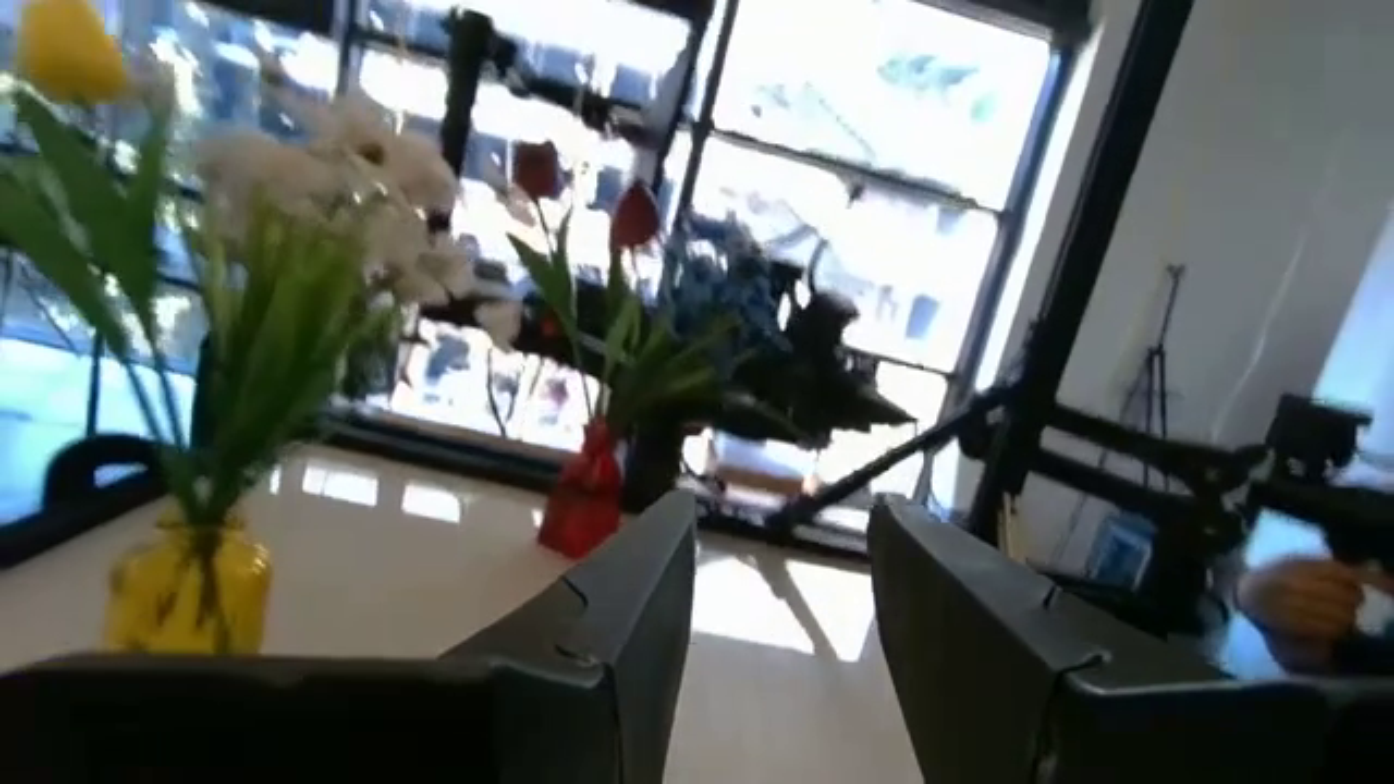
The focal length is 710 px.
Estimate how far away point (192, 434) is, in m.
0.31
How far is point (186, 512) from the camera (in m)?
0.31
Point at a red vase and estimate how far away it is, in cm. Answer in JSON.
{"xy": [582, 501], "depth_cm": 58.9}
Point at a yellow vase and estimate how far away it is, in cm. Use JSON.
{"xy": [190, 580], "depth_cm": 30.5}
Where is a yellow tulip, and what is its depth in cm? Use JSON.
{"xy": [70, 64], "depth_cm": 28.4}
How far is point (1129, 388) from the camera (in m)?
2.96
